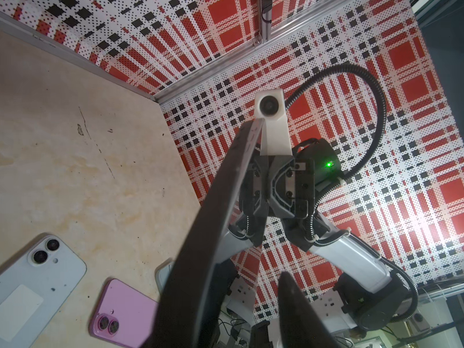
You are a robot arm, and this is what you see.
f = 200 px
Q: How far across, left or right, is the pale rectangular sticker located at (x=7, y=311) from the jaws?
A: Left: 23.3cm.
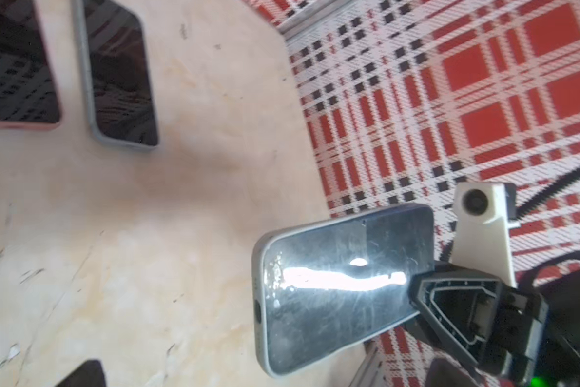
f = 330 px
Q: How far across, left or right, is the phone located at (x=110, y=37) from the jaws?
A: Left: 15.0cm.
